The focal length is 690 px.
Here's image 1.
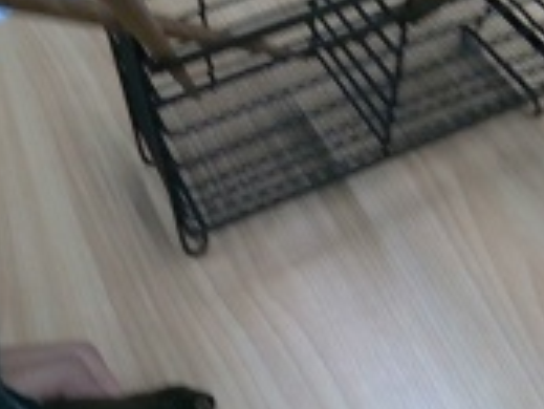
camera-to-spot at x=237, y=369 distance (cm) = 29.2
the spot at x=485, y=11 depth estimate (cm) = 40.6
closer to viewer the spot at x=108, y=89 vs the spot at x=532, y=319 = spot at x=532, y=319
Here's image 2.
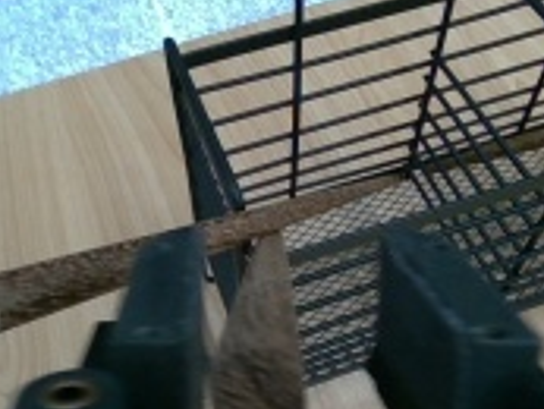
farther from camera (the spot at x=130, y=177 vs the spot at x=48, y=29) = spot at x=48, y=29
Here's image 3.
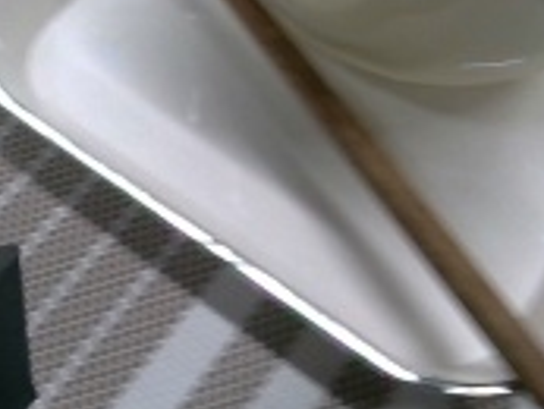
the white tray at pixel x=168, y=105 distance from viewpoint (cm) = 16.8
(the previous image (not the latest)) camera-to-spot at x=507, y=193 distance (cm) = 18.5
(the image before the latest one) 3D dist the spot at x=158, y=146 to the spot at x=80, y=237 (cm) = 6.7
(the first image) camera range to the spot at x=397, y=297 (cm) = 30.8
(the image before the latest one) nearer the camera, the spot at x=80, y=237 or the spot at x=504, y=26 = spot at x=80, y=237
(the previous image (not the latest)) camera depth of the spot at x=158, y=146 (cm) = 36.6
